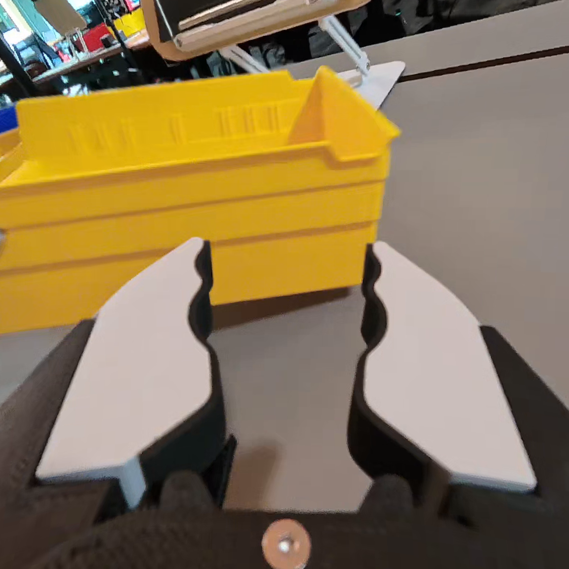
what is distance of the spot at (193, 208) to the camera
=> approx. 21.0 cm
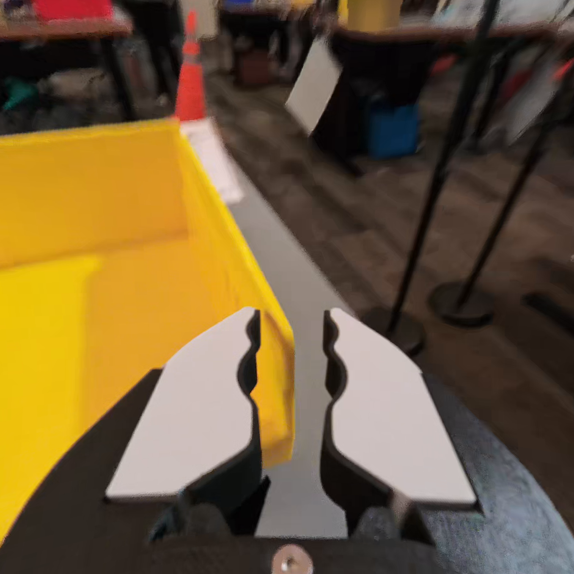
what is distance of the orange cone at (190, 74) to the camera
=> approx. 274.5 cm
